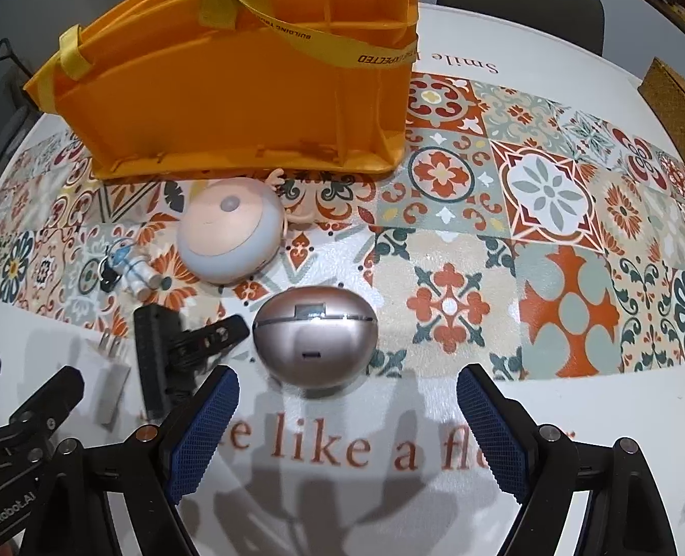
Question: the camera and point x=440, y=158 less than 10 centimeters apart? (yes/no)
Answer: No

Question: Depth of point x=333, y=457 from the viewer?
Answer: 14.8 centimeters

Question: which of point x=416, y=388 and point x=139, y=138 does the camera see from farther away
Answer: Point x=139, y=138

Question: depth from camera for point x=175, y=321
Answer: 16.8 centimeters

